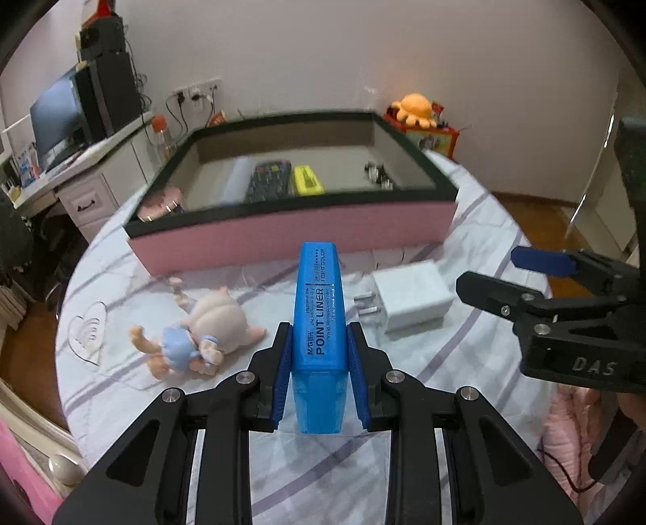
Is it true that the blue highlighter at (319, 358) is closer to the camera than the yellow highlighter at (308, 185)?
Yes.

Suppose a person claims the blue highlighter at (319, 358) is closer to the lens than the yellow highlighter at (308, 185). Is that person right or wrong?
Right.

If this picture were rotated 90 degrees clockwise, which of the yellow highlighter at (308, 185) or the blue highlighter at (319, 358) would be further left?
The blue highlighter.

